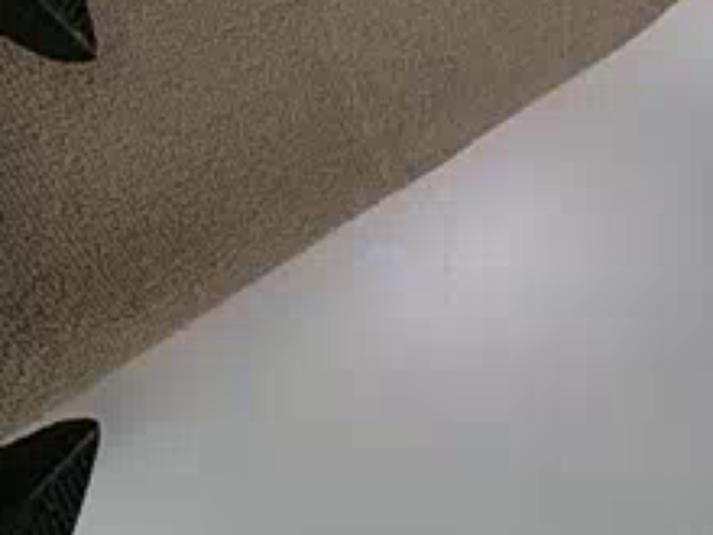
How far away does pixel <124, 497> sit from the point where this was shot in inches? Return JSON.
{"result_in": 9.6}
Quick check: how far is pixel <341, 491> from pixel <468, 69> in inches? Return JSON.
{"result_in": 7.4}
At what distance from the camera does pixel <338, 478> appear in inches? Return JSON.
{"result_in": 11.9}
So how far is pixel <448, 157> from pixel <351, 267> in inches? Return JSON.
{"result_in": 2.5}
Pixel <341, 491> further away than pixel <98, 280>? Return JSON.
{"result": true}
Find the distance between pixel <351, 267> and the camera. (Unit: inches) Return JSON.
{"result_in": 11.3}
